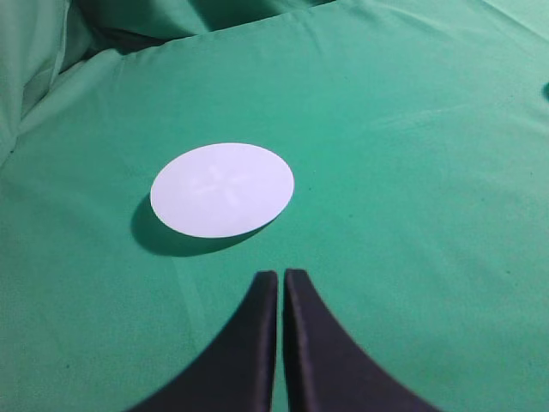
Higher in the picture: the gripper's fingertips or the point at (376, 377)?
The gripper's fingertips.

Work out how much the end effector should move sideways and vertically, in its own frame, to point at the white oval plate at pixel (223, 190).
Left by 1.8 in and down by 2.0 in.

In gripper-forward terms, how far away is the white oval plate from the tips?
8.8 in.

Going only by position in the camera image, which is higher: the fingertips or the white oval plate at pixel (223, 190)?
The white oval plate at pixel (223, 190).

